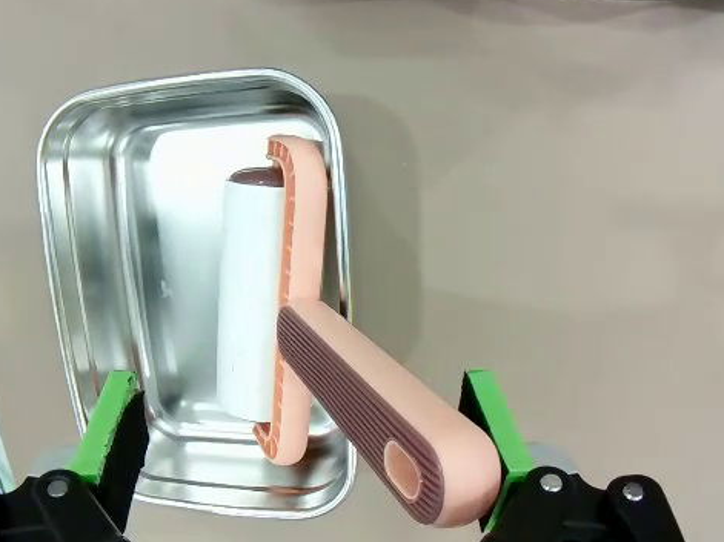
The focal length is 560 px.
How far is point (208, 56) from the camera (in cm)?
24.8
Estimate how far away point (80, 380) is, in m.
0.231
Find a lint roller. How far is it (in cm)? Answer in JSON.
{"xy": [254, 191], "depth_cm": 20.6}
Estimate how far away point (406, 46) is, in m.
0.231
